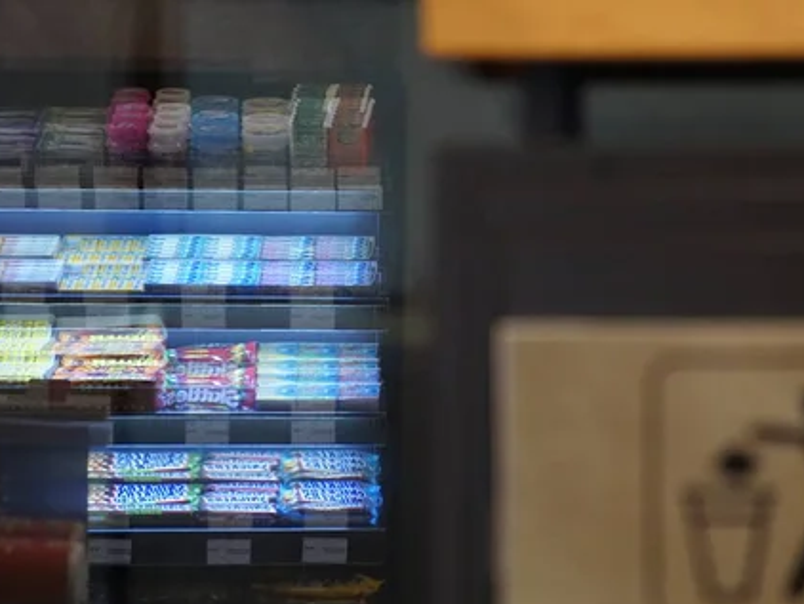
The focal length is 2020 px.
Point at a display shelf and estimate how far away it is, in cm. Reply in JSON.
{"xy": [237, 547], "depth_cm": 289.3}
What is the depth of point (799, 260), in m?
1.72
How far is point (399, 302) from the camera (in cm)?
280.0
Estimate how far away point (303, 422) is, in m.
2.92
